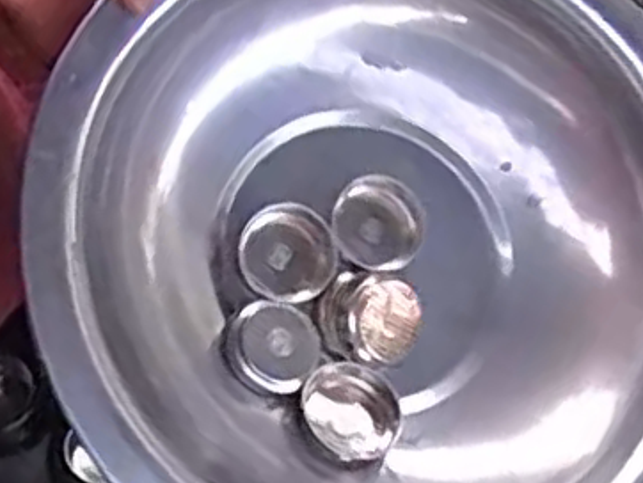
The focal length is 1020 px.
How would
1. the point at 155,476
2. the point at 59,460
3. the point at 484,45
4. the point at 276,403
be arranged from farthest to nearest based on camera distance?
the point at 59,460
the point at 484,45
the point at 276,403
the point at 155,476

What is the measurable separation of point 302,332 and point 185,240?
0.067 meters

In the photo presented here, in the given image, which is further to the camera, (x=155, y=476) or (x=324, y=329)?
(x=324, y=329)

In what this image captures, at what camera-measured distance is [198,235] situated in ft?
1.499

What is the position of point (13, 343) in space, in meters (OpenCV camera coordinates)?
(-0.180, 0.060, 0.586)

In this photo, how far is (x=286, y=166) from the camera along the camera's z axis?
1.670 ft

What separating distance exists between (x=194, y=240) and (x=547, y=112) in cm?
17.3

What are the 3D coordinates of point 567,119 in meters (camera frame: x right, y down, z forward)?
(0.112, -0.056, 0.478)

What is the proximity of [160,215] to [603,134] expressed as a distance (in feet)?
0.666

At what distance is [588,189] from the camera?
47.3 cm

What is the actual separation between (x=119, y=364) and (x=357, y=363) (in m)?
0.116

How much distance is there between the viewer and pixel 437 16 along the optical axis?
1.590 feet

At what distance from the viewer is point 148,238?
1.433 feet

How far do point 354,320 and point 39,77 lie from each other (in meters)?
0.185

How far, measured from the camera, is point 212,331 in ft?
1.450

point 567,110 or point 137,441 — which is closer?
point 137,441

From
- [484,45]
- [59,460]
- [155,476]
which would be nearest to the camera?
[155,476]

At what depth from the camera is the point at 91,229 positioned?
0.413 meters

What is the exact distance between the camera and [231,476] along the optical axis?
399mm

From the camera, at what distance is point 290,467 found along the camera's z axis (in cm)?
41.9

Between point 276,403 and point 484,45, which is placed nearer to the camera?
point 276,403

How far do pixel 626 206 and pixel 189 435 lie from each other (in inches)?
8.51

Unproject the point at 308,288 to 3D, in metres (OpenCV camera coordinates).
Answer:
(-0.006, 0.021, 0.464)
